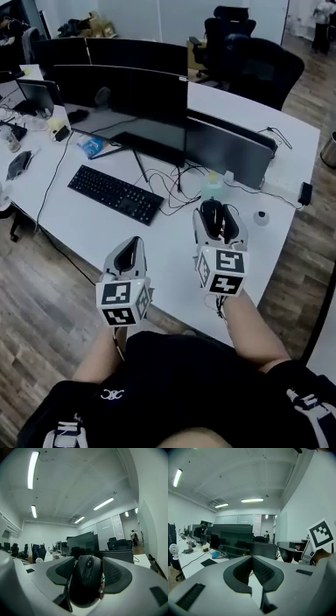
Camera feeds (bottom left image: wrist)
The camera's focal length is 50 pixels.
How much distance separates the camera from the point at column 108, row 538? About 326.3 centimeters from the camera.
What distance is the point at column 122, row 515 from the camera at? Depth: 277.5 centimeters.
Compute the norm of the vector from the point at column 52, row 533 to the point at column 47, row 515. 176.7 centimeters or so.
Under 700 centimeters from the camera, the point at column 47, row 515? Yes.
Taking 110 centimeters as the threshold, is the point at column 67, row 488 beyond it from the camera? Yes.
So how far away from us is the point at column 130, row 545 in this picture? The point at column 130, row 545 sits about 101.0 centimeters away.
